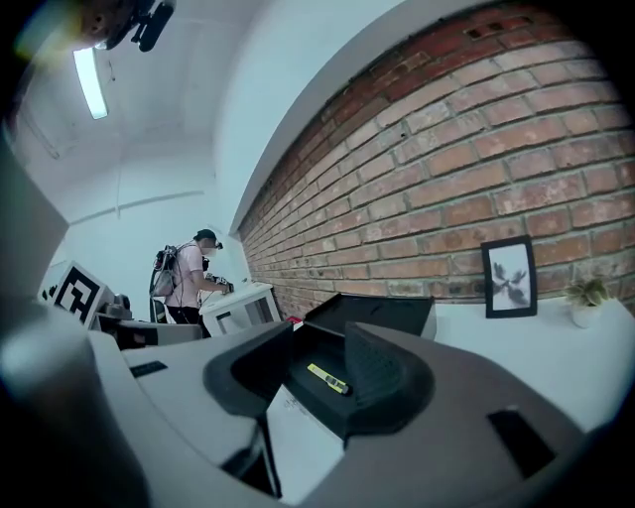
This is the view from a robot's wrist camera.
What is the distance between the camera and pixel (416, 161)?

Maybe 29 centimeters.

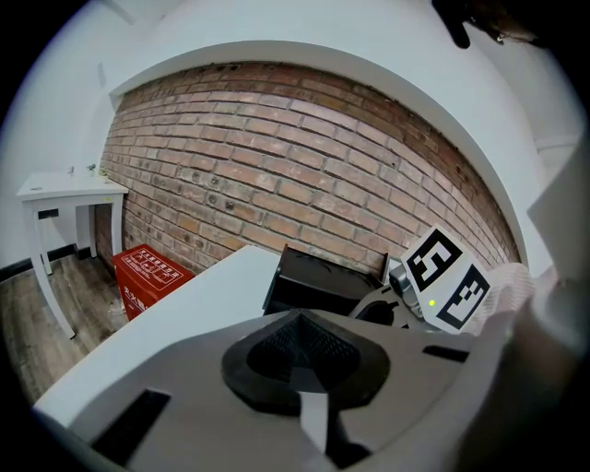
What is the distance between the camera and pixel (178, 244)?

Maybe 48 centimeters.

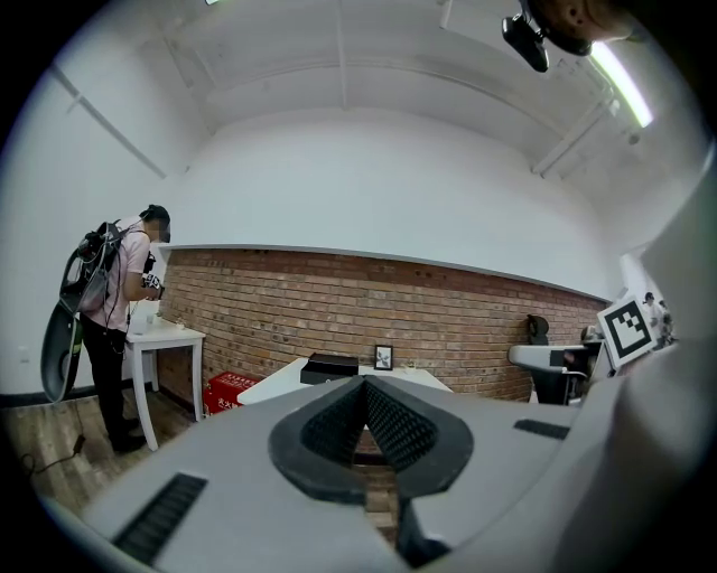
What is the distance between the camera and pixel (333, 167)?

Maybe 109 centimeters.

